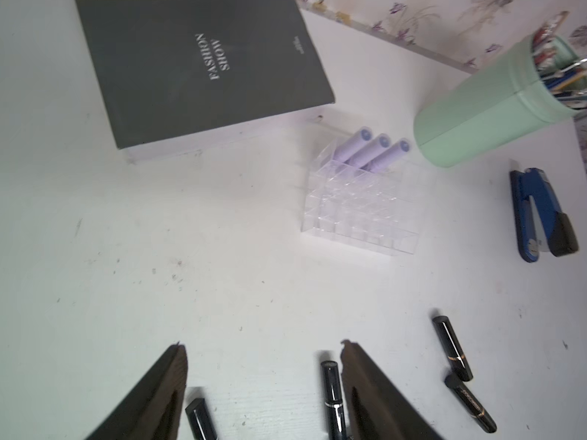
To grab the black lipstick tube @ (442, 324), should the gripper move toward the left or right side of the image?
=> right
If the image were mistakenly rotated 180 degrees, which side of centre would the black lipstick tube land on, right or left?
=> left
